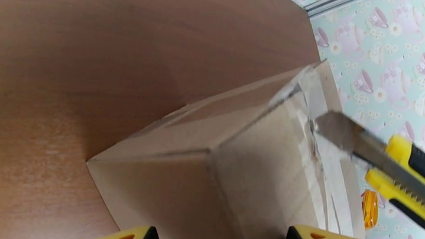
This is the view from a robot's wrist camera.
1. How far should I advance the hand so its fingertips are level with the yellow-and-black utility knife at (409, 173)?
0.6 centimeters
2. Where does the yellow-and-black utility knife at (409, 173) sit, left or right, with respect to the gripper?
Right
